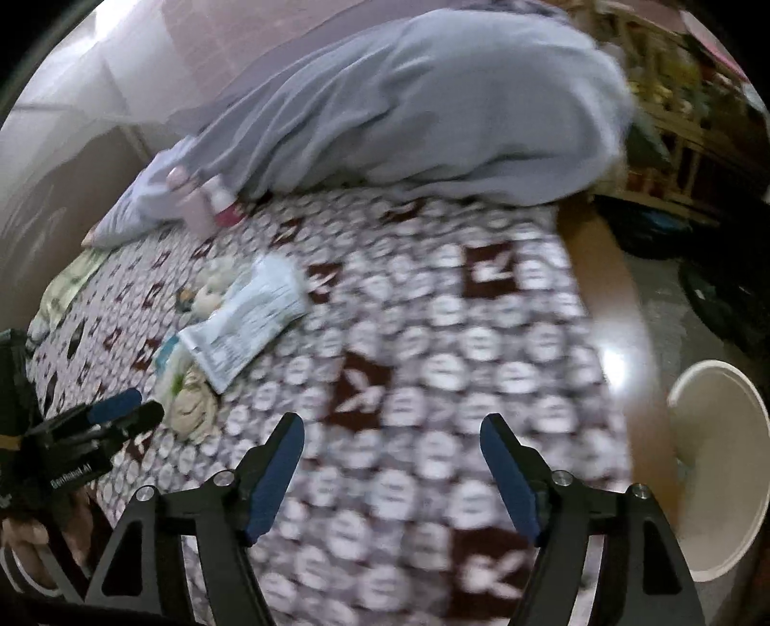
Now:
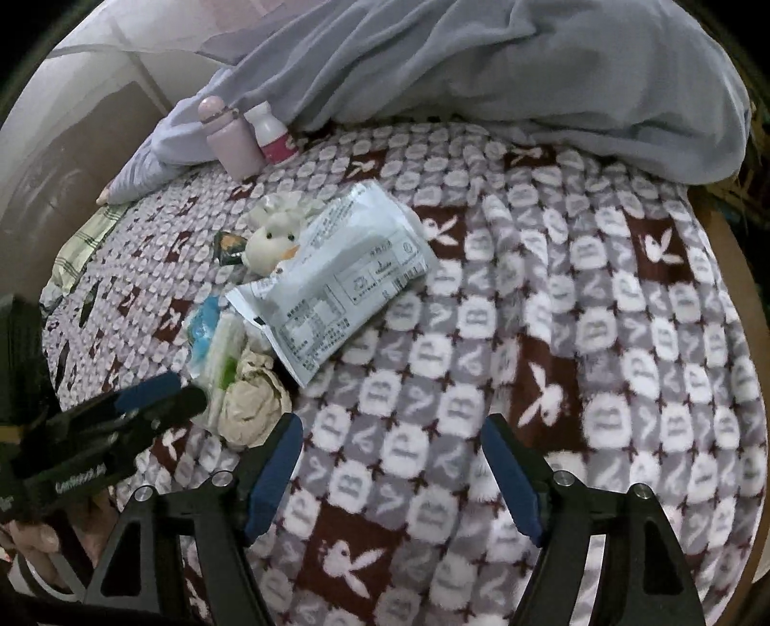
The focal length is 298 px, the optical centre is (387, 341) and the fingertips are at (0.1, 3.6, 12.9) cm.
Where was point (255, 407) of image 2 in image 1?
[191, 406]
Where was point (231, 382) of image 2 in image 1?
[179, 391]
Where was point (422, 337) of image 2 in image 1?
[295, 359]
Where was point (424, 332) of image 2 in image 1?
[297, 355]
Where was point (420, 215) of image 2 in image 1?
[310, 272]
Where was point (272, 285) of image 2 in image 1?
[202, 326]
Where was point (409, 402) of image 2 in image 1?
[280, 400]
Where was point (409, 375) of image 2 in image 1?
[283, 383]
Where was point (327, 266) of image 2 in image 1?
[233, 313]
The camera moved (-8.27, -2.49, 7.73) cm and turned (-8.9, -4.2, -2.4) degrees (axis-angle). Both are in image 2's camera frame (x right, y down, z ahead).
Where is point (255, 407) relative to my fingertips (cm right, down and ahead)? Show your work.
In image 1: (191, 406)
Lens distortion: too large to triangulate
Depth ≈ 16.4 cm
Right of the camera ≈ -8.0 cm
Down from the camera ≈ 4.0 cm
From the fingertips = (right, down, depth) − fingertips = (-8.0, 4.0, 16.4) − (0.1, 3.6, 12.9) = (-8.1, 0.4, 3.5) cm
Between the fingers? no
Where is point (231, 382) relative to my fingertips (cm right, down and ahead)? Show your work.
In image 1: (179, 391)
Lens distortion: too large to triangulate
Depth ≈ 17.0 cm
Right of the camera ≈ -10.0 cm
Down from the camera ≈ 2.6 cm
From the fingertips = (right, down, depth) − fingertips = (-10.0, 2.6, 17.0) − (0.1, 3.6, 12.9) = (-10.1, -1.0, 4.1) cm
Between the fingers? no
